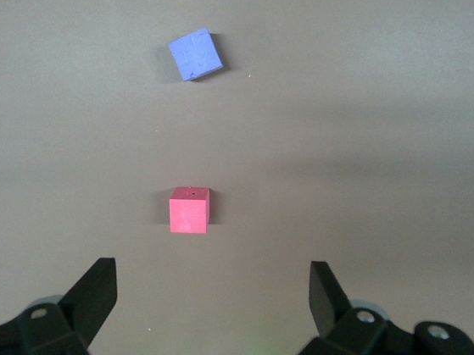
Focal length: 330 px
1. Set the gripper width for the purple-blue cube seen at (194, 53): how wide is it?
Options: 101mm | 168mm | 61mm
61mm
2. I want to know how far the red-pink cube seen at (189, 202) is from the purple-blue cube seen at (194, 53).
Options: 145mm | 363mm | 230mm | 92mm
230mm
3. Tell me if the red-pink cube seen at (189, 202) would slide into a 40mm opening without touching the sides.
Options: No | Yes
No
